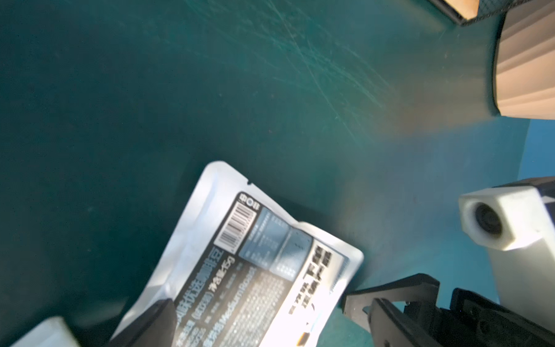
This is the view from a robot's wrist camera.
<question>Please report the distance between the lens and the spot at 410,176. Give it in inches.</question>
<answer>7.6 in from the camera.</answer>
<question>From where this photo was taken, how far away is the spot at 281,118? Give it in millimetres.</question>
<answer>About 113 mm from the camera.</answer>
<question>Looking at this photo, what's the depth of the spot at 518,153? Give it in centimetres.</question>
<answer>It's about 39.3 cm away.</answer>
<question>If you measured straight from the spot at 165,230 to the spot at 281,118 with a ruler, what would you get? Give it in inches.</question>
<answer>Around 3.0 in, point to point.</answer>
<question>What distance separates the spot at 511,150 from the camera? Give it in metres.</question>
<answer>Somewhere near 0.365 m.</answer>
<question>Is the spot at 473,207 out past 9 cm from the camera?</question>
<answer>Yep.</answer>
